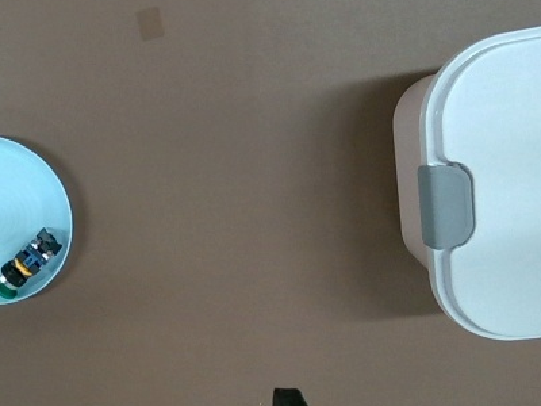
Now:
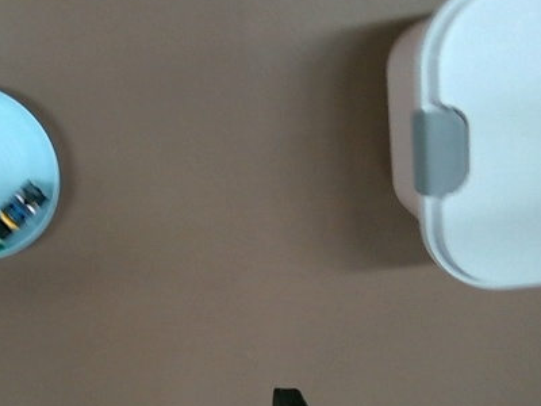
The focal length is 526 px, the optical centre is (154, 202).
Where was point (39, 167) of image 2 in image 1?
[54, 216]
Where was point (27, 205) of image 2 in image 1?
[41, 252]
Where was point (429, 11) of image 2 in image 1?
[432, 69]
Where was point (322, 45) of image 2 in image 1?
[329, 99]
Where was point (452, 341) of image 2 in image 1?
[467, 393]
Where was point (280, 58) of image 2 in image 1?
[289, 112]
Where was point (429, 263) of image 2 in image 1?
[439, 313]
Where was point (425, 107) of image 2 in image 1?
[430, 162]
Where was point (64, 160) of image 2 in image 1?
[78, 209]
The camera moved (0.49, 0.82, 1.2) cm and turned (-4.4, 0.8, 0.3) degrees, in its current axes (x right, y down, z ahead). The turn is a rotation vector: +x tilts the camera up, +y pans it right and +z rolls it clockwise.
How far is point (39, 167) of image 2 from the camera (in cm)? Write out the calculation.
Match in image 1: (54, 216)
Lens distortion: small
Without the rotation = (54, 216) rotated by (4.4, -0.8, -0.3) degrees = (46, 176)
Shift in y = 176 - 167 = 9 px, too small to triangulate
Depth: about 55.2 cm
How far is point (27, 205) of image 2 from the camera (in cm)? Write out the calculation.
Match in image 1: (41, 252)
Lens distortion: small
Without the rotation = (41, 252) rotated by (4.4, -0.8, -0.3) degrees = (34, 212)
Shift in x = 34 - 27 = 7 px, too small to triangulate
Depth: about 53.3 cm
